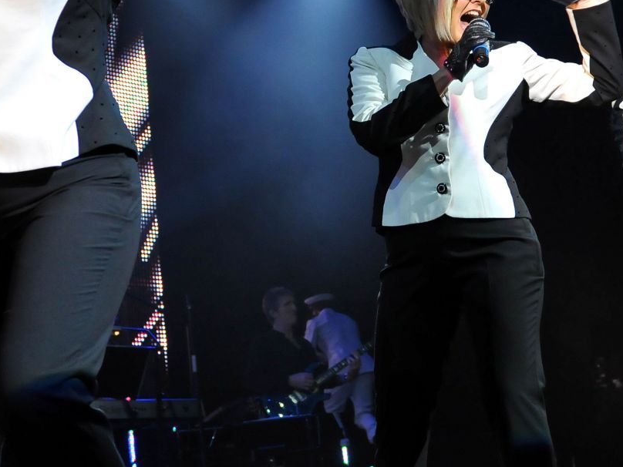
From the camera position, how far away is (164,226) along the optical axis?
38.5ft

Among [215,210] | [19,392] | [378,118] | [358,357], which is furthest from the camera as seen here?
[215,210]

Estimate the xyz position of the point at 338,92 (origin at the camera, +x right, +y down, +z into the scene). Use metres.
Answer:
(0.25, -1.34, 12.26)

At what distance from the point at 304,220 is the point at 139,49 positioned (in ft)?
7.14

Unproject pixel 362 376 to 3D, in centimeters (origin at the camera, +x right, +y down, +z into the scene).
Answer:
(38, 107, 970)

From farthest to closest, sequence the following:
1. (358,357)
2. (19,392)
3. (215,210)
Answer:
(215,210) → (358,357) → (19,392)

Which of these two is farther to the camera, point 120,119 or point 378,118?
point 378,118

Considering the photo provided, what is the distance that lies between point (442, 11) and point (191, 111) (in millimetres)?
8404

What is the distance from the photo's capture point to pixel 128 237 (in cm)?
235

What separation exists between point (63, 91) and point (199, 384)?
8.70 metres

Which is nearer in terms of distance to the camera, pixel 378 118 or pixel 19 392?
pixel 19 392

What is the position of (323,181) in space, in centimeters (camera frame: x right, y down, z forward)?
(12, -49, 1221)

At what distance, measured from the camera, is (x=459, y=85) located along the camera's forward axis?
364 cm

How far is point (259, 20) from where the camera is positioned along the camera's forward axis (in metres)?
12.2

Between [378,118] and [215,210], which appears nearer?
[378,118]

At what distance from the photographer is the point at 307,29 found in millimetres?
12313

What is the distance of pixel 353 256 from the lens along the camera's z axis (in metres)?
12.0

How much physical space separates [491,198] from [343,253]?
8591 mm

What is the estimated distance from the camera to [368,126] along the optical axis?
355 cm

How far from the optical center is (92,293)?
2224 millimetres

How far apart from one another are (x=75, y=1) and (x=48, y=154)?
0.30 m

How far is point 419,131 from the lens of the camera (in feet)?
11.6

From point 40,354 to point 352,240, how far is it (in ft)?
32.7
